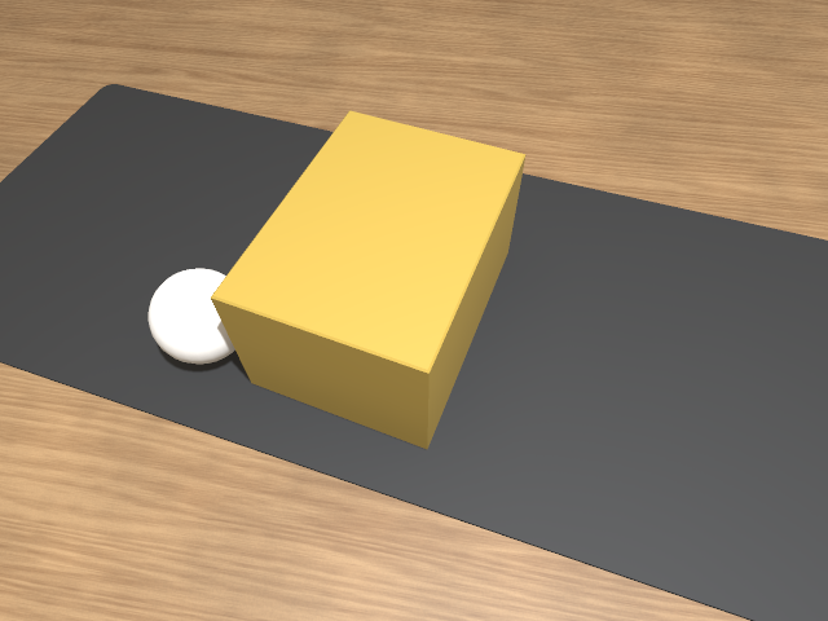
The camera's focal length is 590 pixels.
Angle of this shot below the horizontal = 55°
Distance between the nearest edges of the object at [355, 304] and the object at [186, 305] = 0.8cm
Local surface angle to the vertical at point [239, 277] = 90°
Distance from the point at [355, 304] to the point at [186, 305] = 8.0cm
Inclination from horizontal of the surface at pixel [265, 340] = 90°
